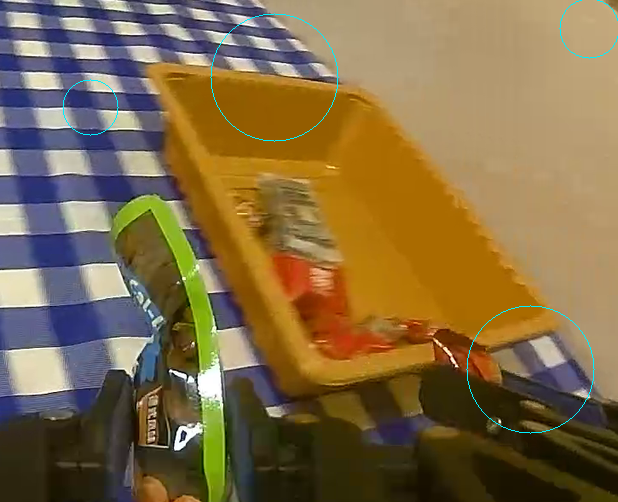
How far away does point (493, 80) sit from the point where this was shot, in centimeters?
about 54.9 cm

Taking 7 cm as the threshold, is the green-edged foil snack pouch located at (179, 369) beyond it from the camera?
yep

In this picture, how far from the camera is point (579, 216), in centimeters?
about 49.6 cm

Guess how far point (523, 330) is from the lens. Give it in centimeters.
about 38.0 cm

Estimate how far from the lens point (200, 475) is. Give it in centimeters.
about 13.0 cm

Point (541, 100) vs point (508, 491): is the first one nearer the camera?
nope

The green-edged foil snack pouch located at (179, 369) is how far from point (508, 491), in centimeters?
about 8.2 cm

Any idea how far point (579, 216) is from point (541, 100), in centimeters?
about 10.2 cm

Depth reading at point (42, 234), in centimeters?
about 35.5 cm

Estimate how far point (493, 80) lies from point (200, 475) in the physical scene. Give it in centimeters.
about 50.3 cm

